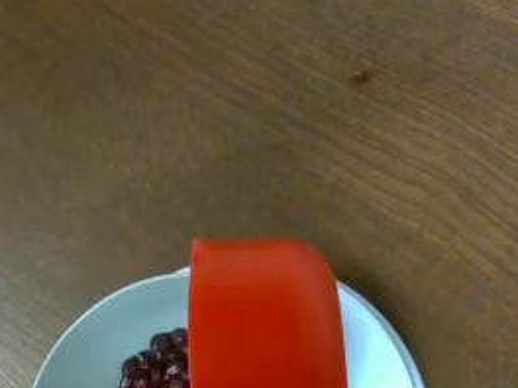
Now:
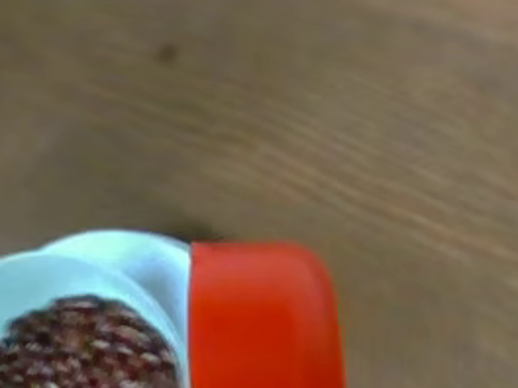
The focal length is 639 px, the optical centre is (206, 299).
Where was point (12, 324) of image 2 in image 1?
[155, 339]
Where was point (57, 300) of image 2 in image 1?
hidden
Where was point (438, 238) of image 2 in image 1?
out of view
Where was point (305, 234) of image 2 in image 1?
[481, 303]
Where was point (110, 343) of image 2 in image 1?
hidden
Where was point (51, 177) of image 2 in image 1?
[211, 185]
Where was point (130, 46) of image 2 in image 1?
[321, 64]
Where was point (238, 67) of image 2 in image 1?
[437, 108]
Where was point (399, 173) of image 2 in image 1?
out of view
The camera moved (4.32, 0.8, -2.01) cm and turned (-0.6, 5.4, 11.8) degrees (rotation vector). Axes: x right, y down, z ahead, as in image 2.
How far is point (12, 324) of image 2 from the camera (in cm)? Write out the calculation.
Same point in image 1: (155, 339)
Lens distortion: small
With the camera's turn undone = (155, 339) rotated by (0.6, -5.4, -11.8) degrees = (103, 349)
Parallax in x = 103 - 12 = 91 px
Pixels from centre = 103 - 206 = -103 px
Depth = (focal length × move right - pixels from centre × move ahead) / parallax = (639 × 4.32 - (-103) × (-2.01)) / 91 = (2760.48 - 207.03) / 91 = 2553.45 / 91 = 28.1 cm
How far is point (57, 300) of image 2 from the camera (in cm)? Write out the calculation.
Same point in image 1: hidden, so can't triangulate
Estimated depth ≈ 27.2 cm
